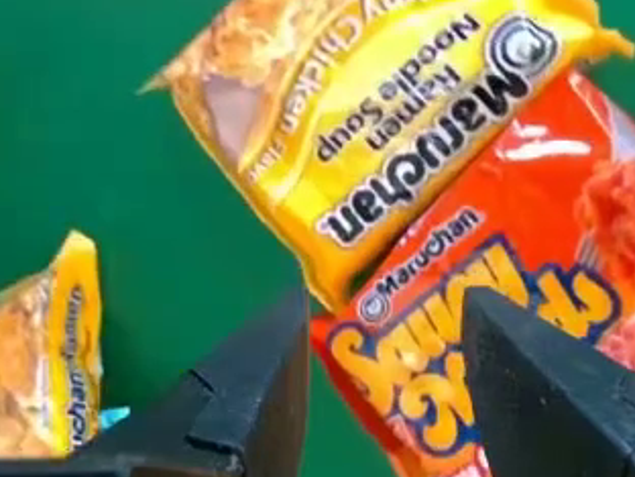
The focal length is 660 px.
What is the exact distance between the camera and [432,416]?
0.218 metres

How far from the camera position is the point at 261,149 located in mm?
245

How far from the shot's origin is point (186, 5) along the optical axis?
0.943ft

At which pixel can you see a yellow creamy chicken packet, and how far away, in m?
[379,96], 0.226 m

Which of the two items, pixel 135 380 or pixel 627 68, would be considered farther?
pixel 135 380

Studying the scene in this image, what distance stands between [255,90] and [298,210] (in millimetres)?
47

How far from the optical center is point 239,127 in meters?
0.247

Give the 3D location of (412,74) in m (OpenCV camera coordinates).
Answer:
(0.032, -0.056, 0.222)

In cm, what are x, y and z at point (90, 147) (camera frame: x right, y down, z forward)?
(-10.4, -4.2, 30.7)

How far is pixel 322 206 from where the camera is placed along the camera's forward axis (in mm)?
237

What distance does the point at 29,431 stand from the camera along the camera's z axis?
25.1 cm

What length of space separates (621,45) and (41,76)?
254 millimetres

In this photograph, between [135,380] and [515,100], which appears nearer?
[515,100]

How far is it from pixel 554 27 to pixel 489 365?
0.501 feet

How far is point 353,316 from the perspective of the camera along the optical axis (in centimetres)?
22.3

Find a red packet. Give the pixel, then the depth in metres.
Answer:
(631, 280), 0.196 metres

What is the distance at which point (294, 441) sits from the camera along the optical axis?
8.9cm

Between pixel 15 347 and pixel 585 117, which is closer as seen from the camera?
pixel 585 117

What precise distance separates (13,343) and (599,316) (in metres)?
0.217
